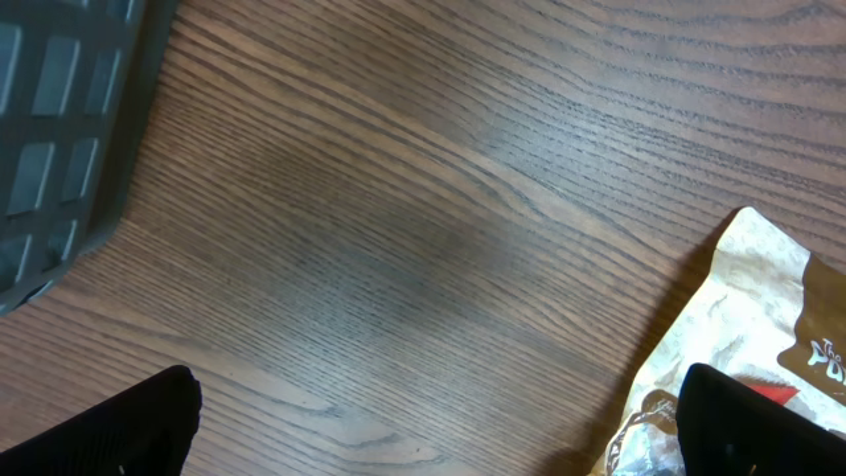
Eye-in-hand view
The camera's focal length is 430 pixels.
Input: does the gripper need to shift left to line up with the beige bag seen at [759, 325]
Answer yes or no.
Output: no
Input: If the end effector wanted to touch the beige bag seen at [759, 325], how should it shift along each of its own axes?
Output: right 15.0 cm, down 4.6 cm, forward 8.3 cm
